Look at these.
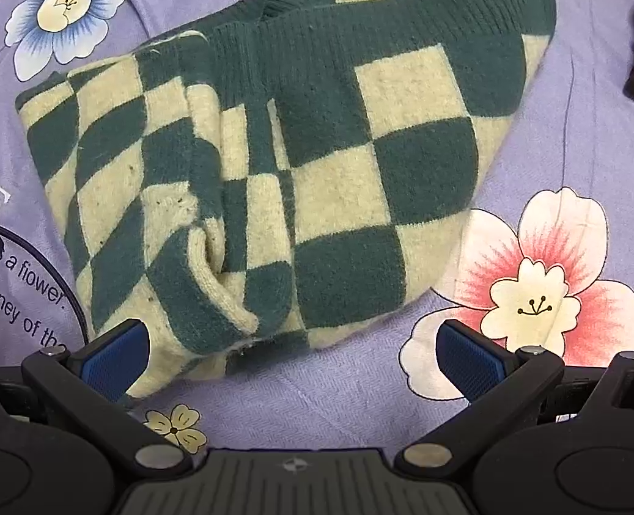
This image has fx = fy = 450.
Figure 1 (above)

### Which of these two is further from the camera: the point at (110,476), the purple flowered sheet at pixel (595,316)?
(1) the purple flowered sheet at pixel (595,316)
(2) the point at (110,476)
1

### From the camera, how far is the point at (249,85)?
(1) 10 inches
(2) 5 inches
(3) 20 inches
1

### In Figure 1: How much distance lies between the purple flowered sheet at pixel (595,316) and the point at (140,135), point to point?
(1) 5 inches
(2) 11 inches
2

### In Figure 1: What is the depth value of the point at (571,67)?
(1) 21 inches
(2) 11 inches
2

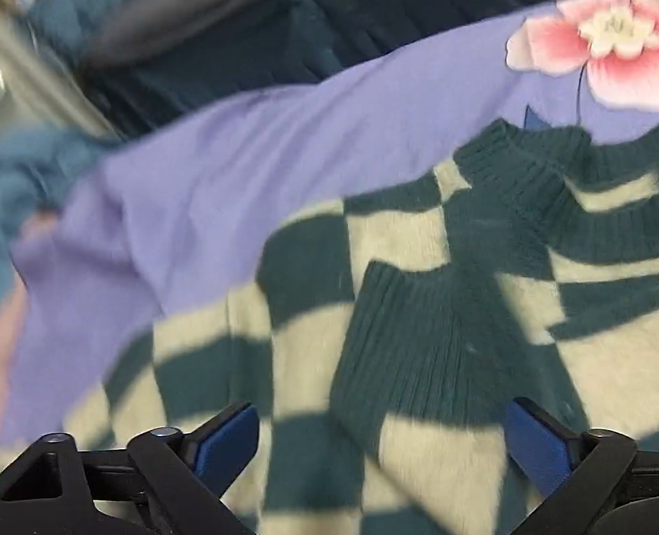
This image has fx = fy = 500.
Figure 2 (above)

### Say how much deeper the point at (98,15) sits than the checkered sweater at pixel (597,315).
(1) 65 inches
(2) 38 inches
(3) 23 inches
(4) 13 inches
2

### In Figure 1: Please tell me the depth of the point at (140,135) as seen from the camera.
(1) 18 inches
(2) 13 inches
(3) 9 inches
3

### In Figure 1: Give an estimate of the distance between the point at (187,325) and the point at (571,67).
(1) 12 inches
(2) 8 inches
1

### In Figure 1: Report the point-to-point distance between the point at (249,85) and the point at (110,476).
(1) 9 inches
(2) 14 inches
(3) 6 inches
1

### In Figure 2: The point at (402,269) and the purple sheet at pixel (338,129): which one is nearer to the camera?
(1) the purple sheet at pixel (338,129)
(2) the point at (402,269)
2

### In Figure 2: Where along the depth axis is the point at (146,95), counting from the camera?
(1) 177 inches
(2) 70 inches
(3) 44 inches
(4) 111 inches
3

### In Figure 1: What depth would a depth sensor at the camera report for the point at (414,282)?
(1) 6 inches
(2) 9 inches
2

